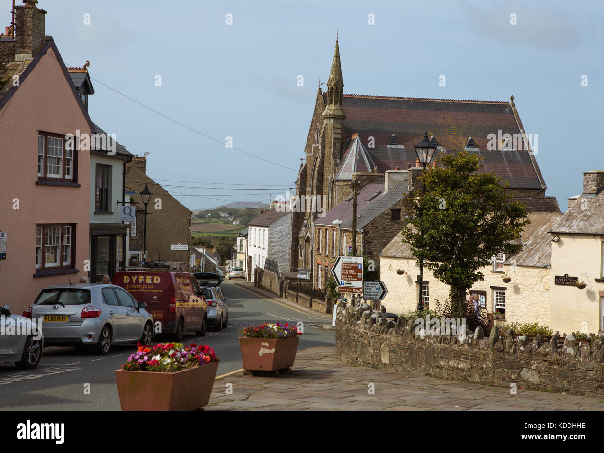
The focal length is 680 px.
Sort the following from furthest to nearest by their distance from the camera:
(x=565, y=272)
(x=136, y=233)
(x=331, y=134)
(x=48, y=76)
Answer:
1. (x=331, y=134)
2. (x=136, y=233)
3. (x=565, y=272)
4. (x=48, y=76)

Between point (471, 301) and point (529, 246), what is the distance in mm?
4153

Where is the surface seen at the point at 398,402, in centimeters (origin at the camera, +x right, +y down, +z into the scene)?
(140, 255, 989)

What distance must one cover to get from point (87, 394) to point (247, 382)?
2.76 metres

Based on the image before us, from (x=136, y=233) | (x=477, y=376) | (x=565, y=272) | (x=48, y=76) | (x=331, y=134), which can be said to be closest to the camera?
(x=477, y=376)

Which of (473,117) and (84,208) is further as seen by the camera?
(473,117)

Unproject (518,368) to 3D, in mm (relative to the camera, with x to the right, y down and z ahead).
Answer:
(3839, 2511, 12054)

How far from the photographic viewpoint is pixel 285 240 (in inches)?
3014

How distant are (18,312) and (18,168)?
4258 millimetres

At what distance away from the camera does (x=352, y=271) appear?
2186cm

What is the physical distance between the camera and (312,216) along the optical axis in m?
68.9

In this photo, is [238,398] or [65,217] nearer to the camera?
[238,398]

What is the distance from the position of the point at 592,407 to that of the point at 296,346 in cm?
545

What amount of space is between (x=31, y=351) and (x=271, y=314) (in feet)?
80.9

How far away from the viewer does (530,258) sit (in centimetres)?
3271

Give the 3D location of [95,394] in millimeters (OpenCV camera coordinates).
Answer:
(-3164, 2571, 10448)

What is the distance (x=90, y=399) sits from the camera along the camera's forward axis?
32.5ft

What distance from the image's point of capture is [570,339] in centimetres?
1172

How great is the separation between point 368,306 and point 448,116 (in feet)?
199

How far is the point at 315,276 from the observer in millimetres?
58565

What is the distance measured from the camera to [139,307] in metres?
17.3

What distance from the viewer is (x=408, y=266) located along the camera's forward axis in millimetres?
38854
